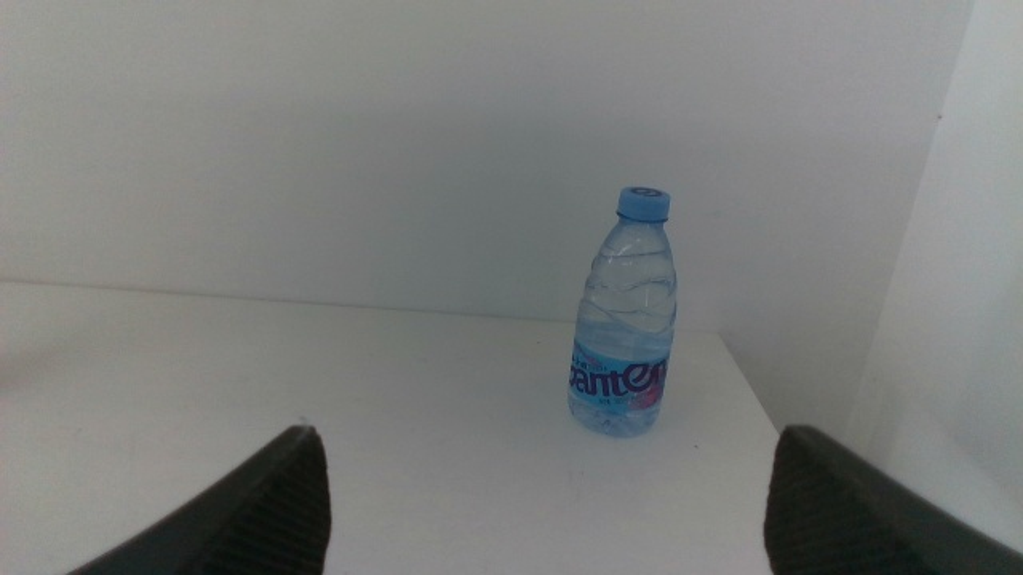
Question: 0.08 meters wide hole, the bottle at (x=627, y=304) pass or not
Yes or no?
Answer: yes

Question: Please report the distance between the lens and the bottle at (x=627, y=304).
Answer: In this image, the depth of the bottle at (x=627, y=304) is roughly 44.2 centimeters.

